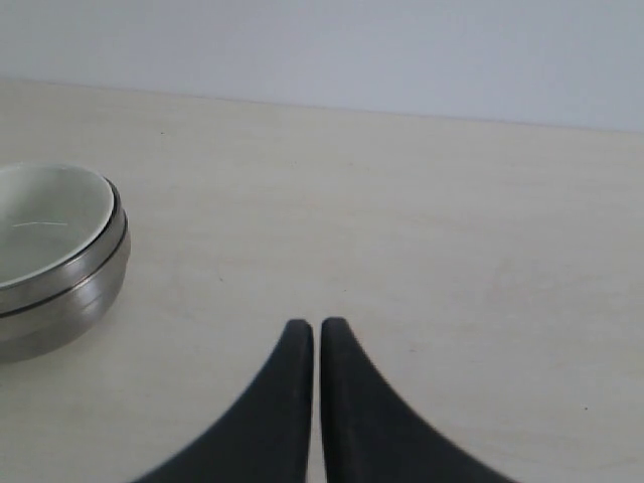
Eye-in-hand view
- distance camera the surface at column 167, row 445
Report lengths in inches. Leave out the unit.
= 10.9
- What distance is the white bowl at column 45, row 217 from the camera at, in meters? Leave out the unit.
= 0.357
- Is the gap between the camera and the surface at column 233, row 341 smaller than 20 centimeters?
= no
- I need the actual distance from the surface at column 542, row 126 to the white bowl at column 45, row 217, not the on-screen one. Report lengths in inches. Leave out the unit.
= 22.6
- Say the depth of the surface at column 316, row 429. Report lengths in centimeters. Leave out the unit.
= 10.5
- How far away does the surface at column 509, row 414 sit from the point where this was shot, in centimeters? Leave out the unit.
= 30.2
